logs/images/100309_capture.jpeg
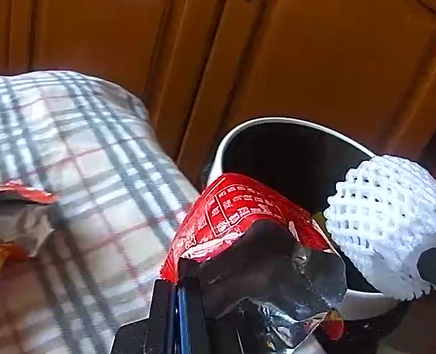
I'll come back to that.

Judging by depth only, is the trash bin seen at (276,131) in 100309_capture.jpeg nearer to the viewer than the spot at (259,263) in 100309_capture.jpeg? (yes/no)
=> No.
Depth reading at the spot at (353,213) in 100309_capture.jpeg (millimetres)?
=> 196 millimeters.
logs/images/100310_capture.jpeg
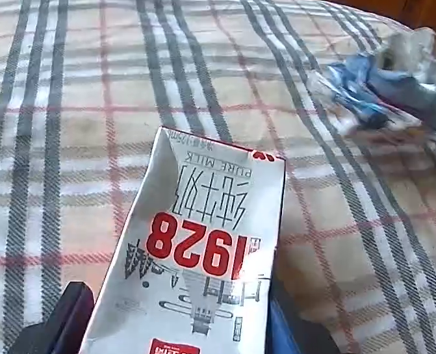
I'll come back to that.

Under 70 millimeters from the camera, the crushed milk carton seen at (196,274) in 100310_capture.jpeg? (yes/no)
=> No.
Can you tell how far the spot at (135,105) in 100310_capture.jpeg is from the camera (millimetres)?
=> 187 millimeters.
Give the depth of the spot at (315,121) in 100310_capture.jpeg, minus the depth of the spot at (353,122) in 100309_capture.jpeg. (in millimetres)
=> -511 millimeters.
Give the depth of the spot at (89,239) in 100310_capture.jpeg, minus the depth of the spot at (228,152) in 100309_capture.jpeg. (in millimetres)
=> -187 millimeters.
